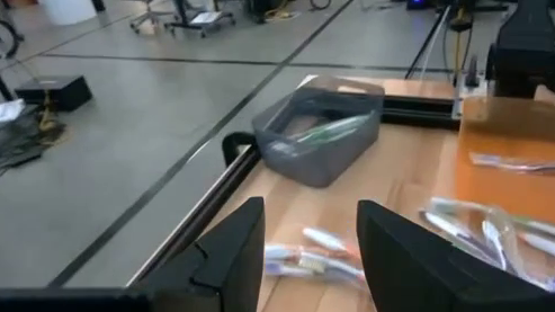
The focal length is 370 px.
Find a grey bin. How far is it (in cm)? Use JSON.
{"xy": [309, 152], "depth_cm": 50.3}
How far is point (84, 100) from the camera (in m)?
3.179
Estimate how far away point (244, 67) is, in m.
3.331
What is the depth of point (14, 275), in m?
1.641
